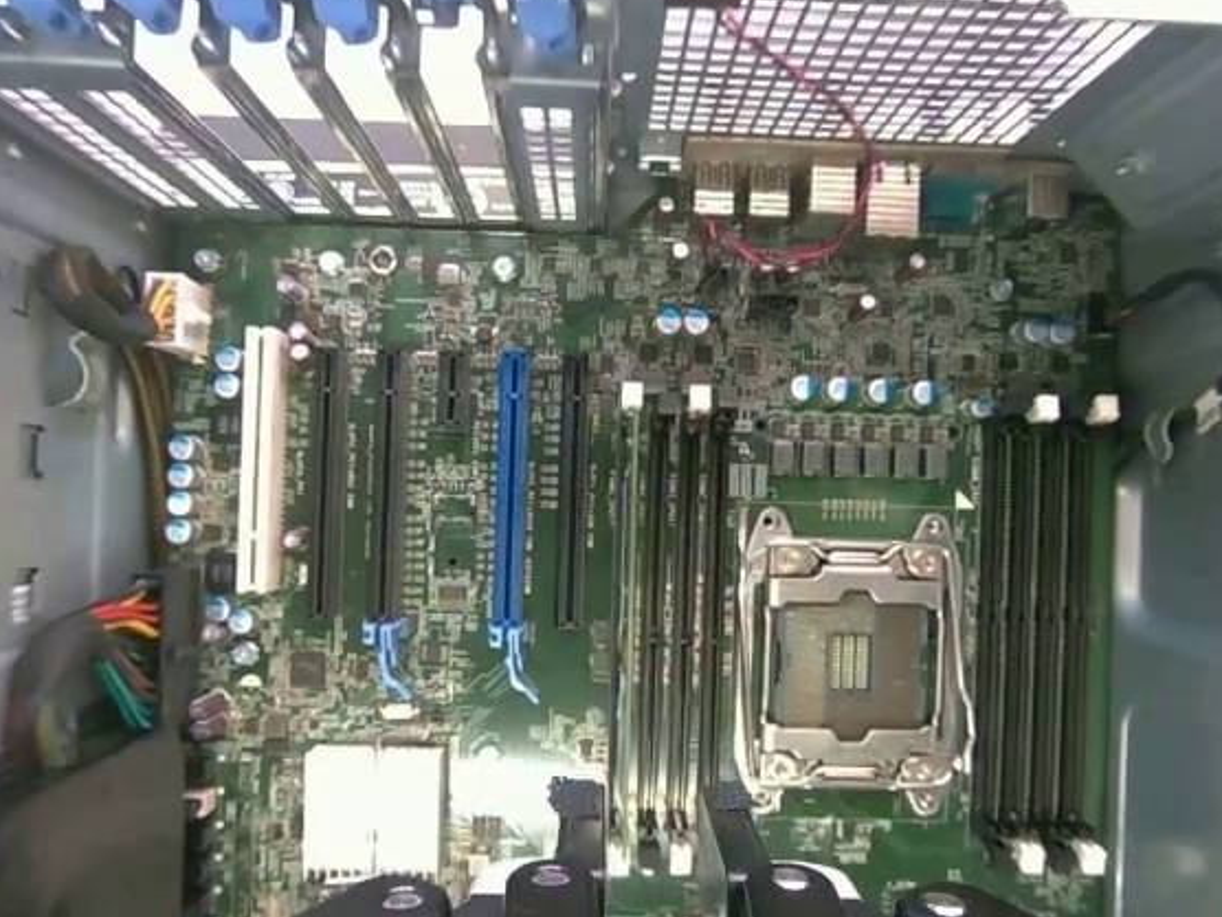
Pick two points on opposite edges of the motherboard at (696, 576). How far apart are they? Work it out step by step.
Real size ≈ 30.9 cm
Endpoints: (205, 576), (1106, 576)
Size in the image = 1106 − 205 = 901 px
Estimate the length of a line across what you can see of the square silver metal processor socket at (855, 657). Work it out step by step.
Real size ≈ 8.3 cm
Endpoints: (851, 786), (860, 542)
Size in the image = √((860 − 851)² + (786 − 542)²) = 244 px
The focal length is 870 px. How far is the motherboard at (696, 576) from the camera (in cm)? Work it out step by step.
Distance from the camera = focal length × real size ÷ size in the image = 870 × 30.9 ÷ 901 = 29.8 cm
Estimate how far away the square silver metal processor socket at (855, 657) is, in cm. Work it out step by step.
Distance from the camera = focal length × real size ÷ size in the image = 870 × 8.3 ÷ 244 = 29.6 cm
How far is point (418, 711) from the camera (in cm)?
29.4
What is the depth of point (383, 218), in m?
0.29
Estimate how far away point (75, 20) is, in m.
0.18
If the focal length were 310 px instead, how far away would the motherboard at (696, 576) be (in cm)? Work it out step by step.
Distance from the camera = focal length × real size ÷ size in the image = 310 × 30.9 ÷ 901 = 10.6 cm
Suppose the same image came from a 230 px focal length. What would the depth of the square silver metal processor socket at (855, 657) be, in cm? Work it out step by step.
Distance from the camera = focal length × real size ÷ size in the image = 230 × 8.3 ÷ 244 = 7.8 cm
